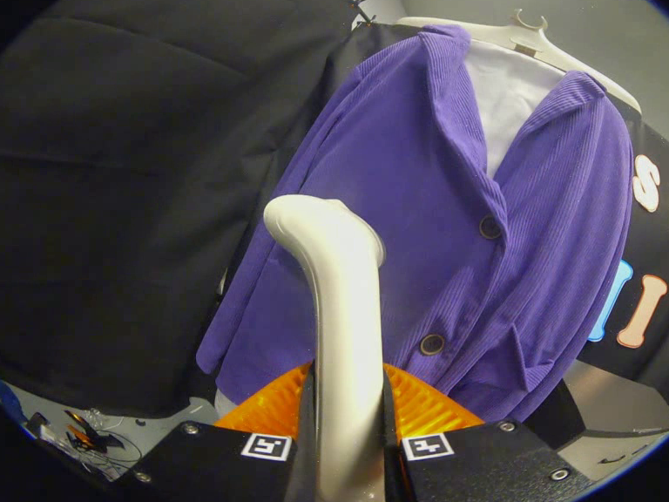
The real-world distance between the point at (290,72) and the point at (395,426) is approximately 101.8 centimetres.
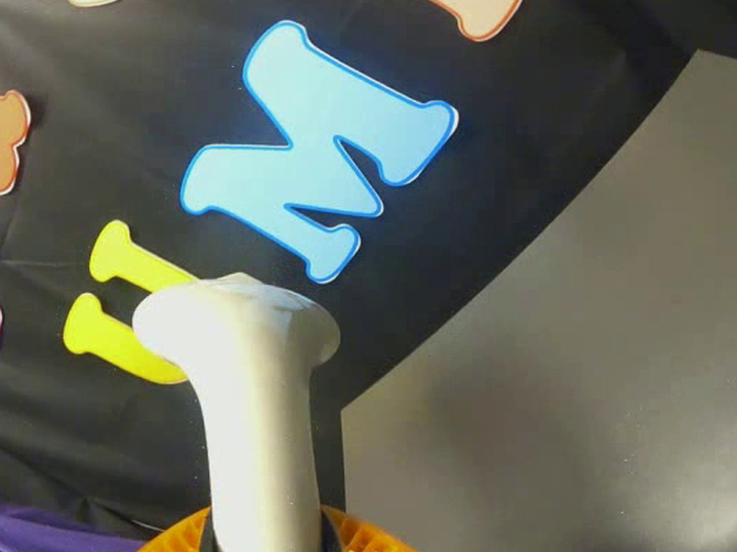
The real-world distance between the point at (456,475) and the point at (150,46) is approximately 71.0 centimetres.
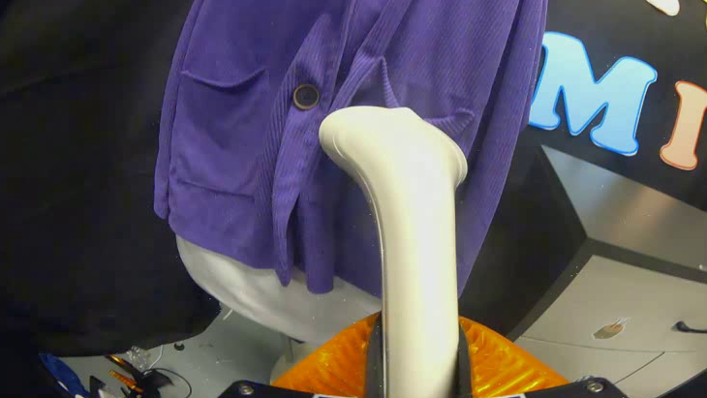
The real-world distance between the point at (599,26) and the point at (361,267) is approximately 87.7 centimetres.
